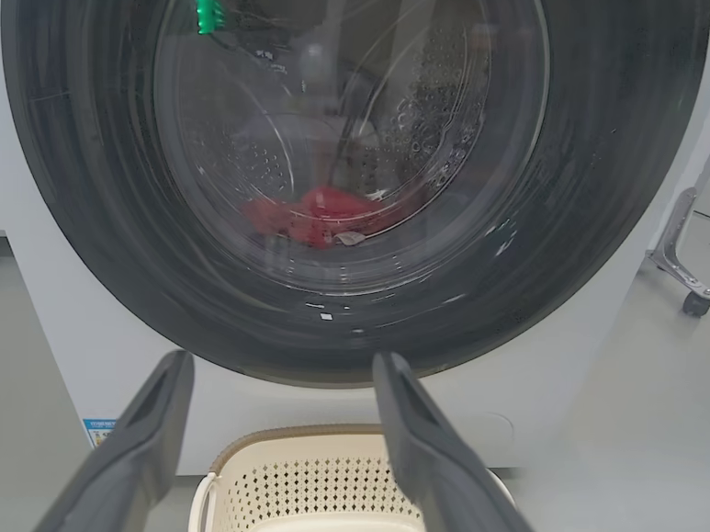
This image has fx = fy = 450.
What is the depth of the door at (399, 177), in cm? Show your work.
Actual size: about 45.6 cm
Edges: (34, 177), (662, 177)
Size in the image = 662 - 34 = 628 px
Distance = focal length * actual size / size in the image = 450 * 45.6 / 628 = 32.7 cm
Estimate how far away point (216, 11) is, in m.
0.317
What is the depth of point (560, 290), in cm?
37.2
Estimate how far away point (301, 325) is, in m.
0.411
